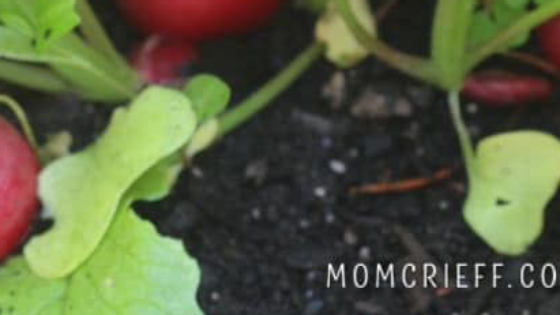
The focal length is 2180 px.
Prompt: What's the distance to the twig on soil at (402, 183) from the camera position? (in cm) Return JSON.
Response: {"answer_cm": 37.8}

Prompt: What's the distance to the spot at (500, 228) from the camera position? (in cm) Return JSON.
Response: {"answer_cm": 35.6}

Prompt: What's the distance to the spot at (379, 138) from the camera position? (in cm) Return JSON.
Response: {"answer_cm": 38.5}

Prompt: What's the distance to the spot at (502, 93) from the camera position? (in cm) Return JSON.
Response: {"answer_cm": 39.0}

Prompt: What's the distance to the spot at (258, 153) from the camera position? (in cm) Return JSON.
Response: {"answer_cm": 38.2}

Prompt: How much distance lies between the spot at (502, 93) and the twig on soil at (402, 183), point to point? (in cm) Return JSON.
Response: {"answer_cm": 2.6}

